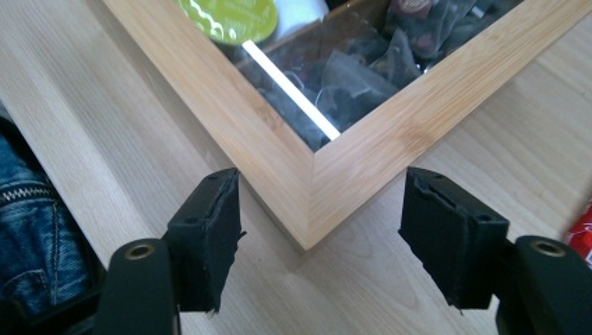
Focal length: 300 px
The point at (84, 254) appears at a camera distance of 195 millimeters.
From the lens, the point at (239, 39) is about 150 millimeters away.
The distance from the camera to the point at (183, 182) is 187 millimeters.
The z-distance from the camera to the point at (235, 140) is 115 millimeters.
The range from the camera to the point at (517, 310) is 61 millimeters.
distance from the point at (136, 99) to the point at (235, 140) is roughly 132 millimeters
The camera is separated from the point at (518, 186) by 202 millimeters.
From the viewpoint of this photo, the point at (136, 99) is 208 millimeters away.
